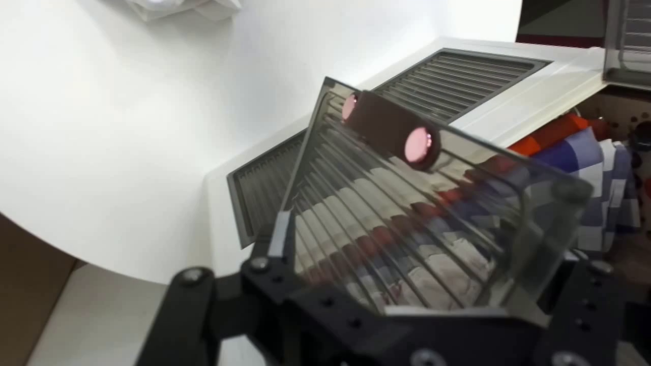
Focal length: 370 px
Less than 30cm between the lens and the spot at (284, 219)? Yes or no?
Yes
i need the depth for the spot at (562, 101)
35.8cm
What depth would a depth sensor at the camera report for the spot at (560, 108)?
35.8cm
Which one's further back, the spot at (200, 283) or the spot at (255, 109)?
The spot at (255, 109)
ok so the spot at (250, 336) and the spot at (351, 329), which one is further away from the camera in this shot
The spot at (250, 336)
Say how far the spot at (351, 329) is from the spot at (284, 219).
7.0cm
